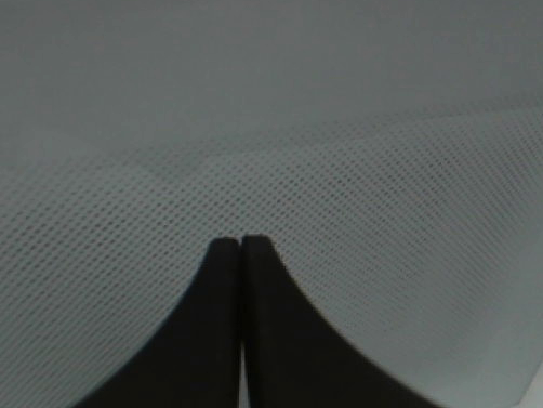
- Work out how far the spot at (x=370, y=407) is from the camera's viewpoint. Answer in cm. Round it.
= 6
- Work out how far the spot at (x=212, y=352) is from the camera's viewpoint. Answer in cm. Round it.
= 8
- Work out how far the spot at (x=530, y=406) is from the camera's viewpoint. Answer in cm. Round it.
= 33
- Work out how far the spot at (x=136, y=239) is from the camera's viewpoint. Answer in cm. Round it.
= 17
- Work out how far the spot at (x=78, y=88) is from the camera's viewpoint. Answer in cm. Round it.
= 14
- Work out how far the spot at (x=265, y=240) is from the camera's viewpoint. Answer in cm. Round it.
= 12
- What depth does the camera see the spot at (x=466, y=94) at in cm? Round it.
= 19
